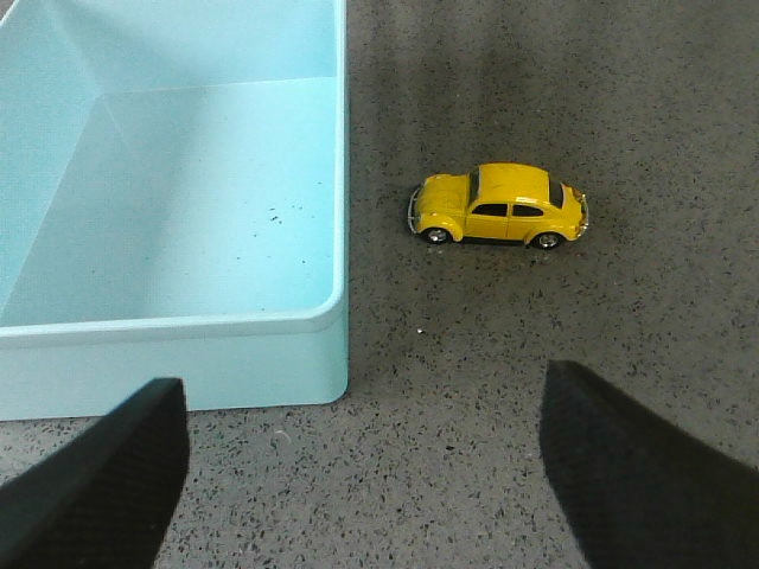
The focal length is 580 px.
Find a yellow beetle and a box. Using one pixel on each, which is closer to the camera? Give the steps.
Yellow beetle: at (502, 202), depth ≈ 35.1 cm
Box: at (174, 204), depth ≈ 41.9 cm
Compare the depths: 35.1 < 41.9
Answer: yellow beetle
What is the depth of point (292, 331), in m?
0.241
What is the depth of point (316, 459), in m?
0.301
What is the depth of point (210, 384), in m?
0.286
